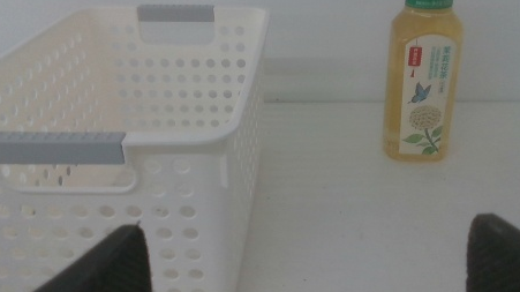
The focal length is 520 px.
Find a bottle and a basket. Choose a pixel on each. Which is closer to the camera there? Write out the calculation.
Bottle: at (426, 25), depth ≈ 44.7 cm
Basket: at (90, 139), depth ≈ 25.5 cm
Comparison: 25.5 < 44.7
Closer: basket
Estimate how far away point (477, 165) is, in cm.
50.3
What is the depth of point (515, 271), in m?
0.10
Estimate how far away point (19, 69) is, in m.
0.38
